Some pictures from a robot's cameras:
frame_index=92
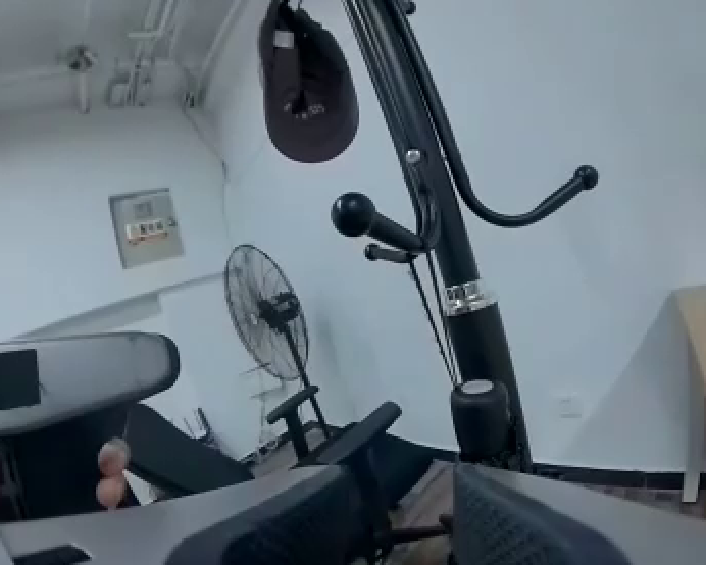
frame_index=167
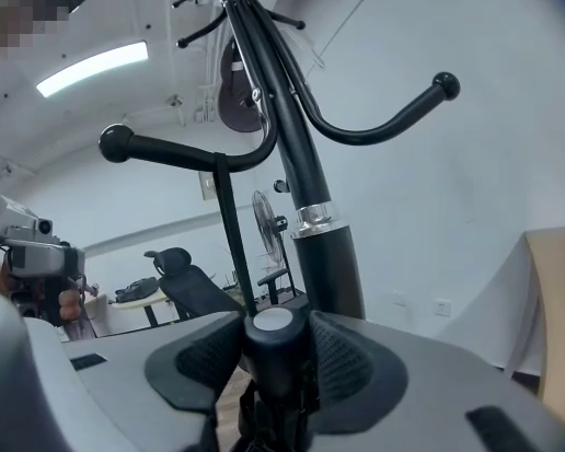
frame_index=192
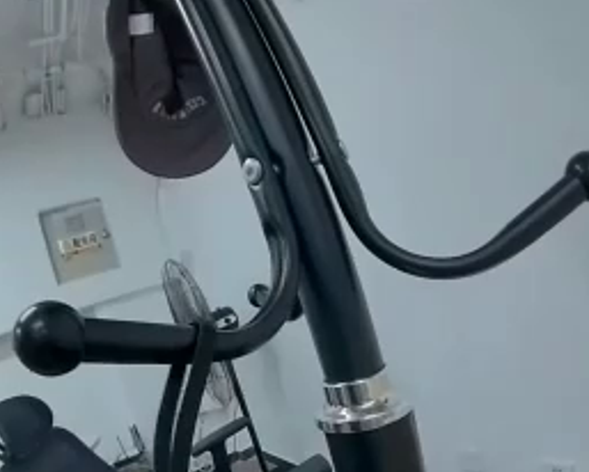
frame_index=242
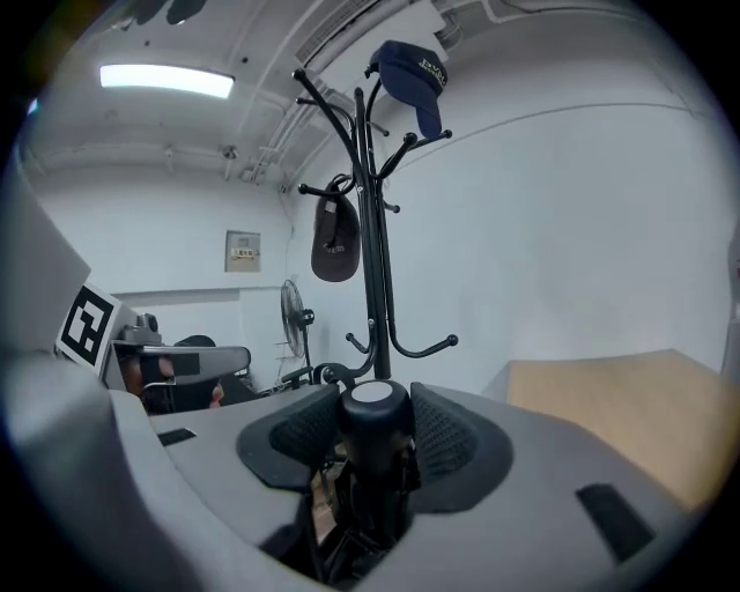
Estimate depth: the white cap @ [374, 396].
Around 97 mm.
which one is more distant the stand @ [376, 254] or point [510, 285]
It's point [510, 285].
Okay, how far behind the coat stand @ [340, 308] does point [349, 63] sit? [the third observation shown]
988 mm more distance.
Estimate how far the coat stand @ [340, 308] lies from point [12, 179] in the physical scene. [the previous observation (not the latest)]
2800 mm or so.
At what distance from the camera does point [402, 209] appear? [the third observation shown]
I'd say 1090 mm.
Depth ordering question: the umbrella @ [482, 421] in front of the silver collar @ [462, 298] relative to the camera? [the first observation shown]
Yes.
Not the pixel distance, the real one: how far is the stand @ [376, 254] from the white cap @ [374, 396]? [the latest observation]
Looks like 253 mm.
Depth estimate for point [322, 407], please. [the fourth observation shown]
Approximately 85 mm.
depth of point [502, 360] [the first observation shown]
About 232 mm from the camera.
